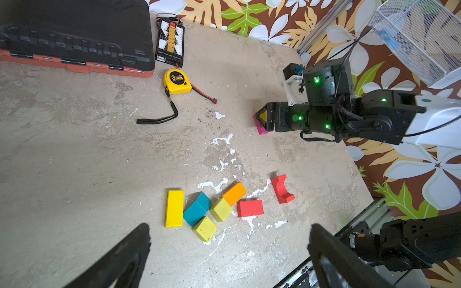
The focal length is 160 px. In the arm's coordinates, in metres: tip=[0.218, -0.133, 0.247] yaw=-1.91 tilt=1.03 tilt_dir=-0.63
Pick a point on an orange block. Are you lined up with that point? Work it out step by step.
Orange block: pixel (237, 191)
Going straight down, the gripper lands at: (169, 236)
Offset right in the image ≈ 0.129 m
Offset up in the image ≈ 0.080 m
Image right, in the arm's axes = (cos(yaw), sin(yaw)) = (cos(-1.91), sin(-1.91)) = (-0.333, -0.943)
Image up, in the arm's axes = (-sin(yaw), cos(yaw)) = (0.943, -0.333)
Move = offset right × image right + offset up × image up = 0.129 × (-0.333, -0.943) + 0.080 × (0.943, -0.333) = (0.032, -0.148) m
Target = tip + move = (0.218, -0.133) + (0.032, -0.148) = (0.250, -0.281) m
Distance to move = √(0.032² + (-0.148)²) = 0.151 m
Lined up (within 0.02 m)? 0.151 ≥ 0.02, so no
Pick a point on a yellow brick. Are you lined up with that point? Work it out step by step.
Yellow brick: pixel (175, 207)
Going straight down, the gripper lands at: (169, 236)
Offset right in the image ≈ 0.001 m
Offset up in the image ≈ 0.043 m
Image right, in the arm's axes = (cos(yaw), sin(yaw)) = (cos(-1.91), sin(-1.91)) = (-0.333, -0.943)
Image up, in the arm's axes = (-sin(yaw), cos(yaw)) = (0.943, -0.333)
Move = offset right × image right + offset up × image up = 0.001 × (-0.333, -0.943) + 0.043 × (0.943, -0.333) = (0.040, -0.015) m
Target = tip + move = (0.218, -0.133) + (0.040, -0.015) = (0.258, -0.148) m
Distance to move = √(0.040² + (-0.015)²) = 0.043 m
Lined up (within 0.02 m)? 0.043 ≥ 0.02, so no
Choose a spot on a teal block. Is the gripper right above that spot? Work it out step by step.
Teal block: pixel (197, 210)
Going straight down, the gripper lands at: (169, 236)
Offset right in the image ≈ 0.040 m
Offset up in the image ≈ 0.039 m
Image right, in the arm's axes = (cos(yaw), sin(yaw)) = (cos(-1.91), sin(-1.91)) = (-0.333, -0.943)
Image up, in the arm's axes = (-sin(yaw), cos(yaw)) = (0.943, -0.333)
Move = offset right × image right + offset up × image up = 0.040 × (-0.333, -0.943) + 0.039 × (0.943, -0.333) = (0.023, -0.051) m
Target = tip + move = (0.218, -0.133) + (0.023, -0.051) = (0.241, -0.184) m
Distance to move = √(0.023² + (-0.051)²) = 0.056 m
Lined up (within 0.02 m)? 0.056 ≥ 0.02, so no
